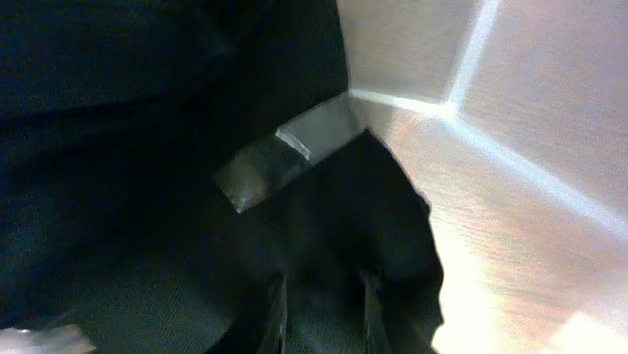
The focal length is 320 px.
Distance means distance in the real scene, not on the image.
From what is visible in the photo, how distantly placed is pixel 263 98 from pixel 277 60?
0.057ft

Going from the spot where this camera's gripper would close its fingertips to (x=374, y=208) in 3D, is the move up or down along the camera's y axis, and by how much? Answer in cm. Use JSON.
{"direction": "up", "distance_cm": 1.9}

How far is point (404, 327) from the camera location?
0.063m

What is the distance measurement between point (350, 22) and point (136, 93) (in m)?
0.097

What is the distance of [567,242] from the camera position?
0.551ft

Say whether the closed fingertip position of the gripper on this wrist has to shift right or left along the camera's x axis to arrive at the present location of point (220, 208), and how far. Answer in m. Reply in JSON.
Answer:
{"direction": "left", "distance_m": 0.044}

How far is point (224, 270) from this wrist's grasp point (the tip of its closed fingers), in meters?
0.075

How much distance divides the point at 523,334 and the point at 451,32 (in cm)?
18.1

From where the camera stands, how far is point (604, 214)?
162 mm

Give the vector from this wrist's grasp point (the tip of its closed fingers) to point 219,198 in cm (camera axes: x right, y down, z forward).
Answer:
(-4.4, -2.4, 5.9)

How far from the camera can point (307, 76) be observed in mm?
137

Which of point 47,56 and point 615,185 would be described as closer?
point 47,56

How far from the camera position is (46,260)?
14.9cm

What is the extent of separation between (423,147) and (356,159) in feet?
0.105

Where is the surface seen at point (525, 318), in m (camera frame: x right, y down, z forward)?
(0.127, 0.084, 0.187)

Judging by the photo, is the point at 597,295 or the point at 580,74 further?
the point at 597,295

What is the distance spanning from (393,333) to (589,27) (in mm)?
153

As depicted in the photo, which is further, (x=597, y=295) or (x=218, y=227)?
(x=597, y=295)

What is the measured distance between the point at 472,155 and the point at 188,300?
15.5 centimetres

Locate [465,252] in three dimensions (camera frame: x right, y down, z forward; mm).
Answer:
(83, 41, 170)

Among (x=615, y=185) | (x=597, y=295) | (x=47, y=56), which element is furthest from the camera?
(x=597, y=295)

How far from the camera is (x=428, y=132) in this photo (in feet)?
0.482

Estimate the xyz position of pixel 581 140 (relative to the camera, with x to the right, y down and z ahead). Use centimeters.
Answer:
(12.7, -1.7, 14.8)

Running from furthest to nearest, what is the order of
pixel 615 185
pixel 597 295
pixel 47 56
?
1. pixel 597 295
2. pixel 615 185
3. pixel 47 56

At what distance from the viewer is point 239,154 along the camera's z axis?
0.149m

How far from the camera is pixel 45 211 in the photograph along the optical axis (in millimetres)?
145

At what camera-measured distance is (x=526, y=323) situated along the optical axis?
18.8 cm
